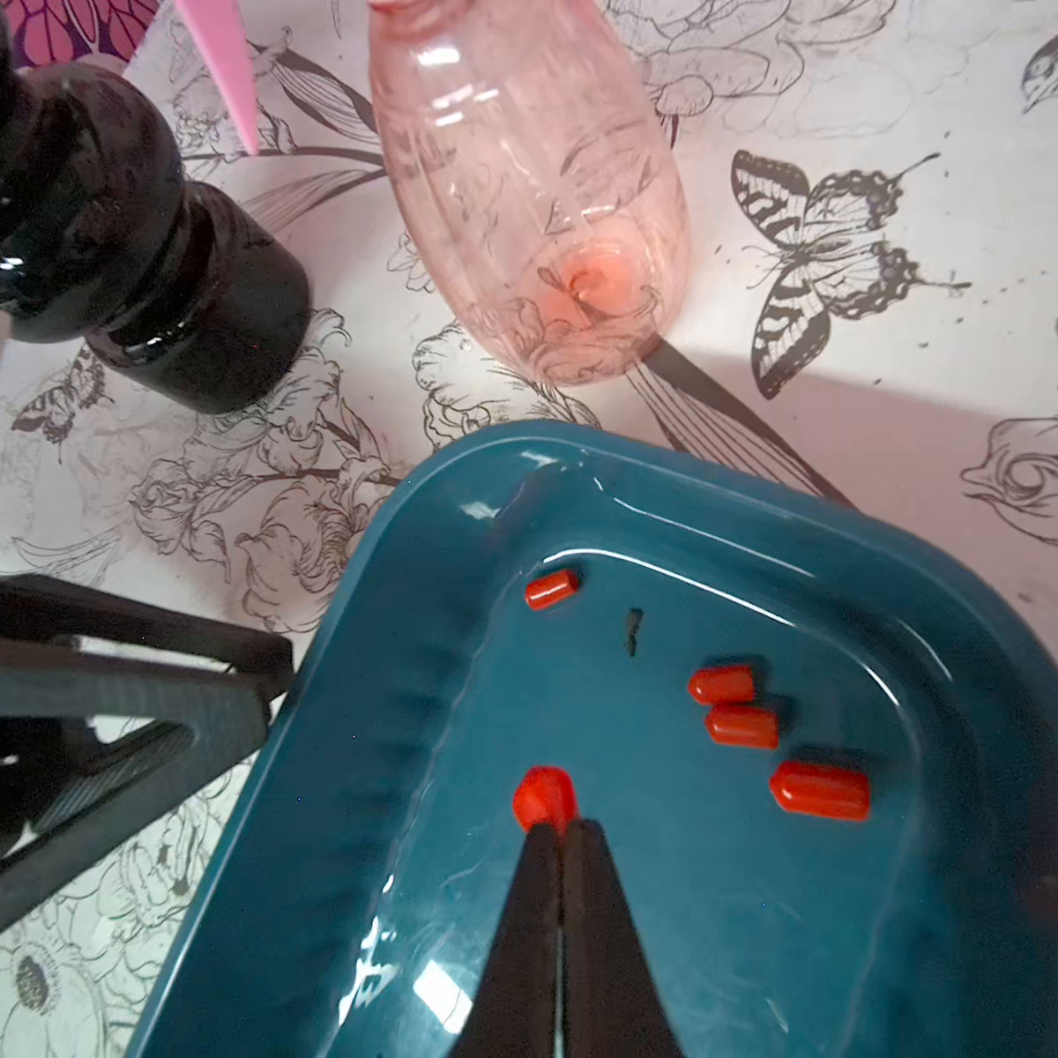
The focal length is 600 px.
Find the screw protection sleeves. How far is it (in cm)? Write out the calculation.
Position in the image: (733, 725)
Endpoints: (705, 721), (779, 730)
Span in pixels = sqrt((779 - 705)^2 + (730 - 721)^2) = 75 px
Actual span: about 2.0 cm
Distance = focal length * actual span / span in pixels = 600 * 2.0 / 75 = 16.0 cm
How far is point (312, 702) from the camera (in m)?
0.159
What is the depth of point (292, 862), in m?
0.167
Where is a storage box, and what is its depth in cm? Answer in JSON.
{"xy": [785, 916], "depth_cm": 15.7}
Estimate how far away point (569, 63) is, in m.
0.146
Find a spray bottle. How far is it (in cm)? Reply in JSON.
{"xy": [528, 201], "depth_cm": 15.9}
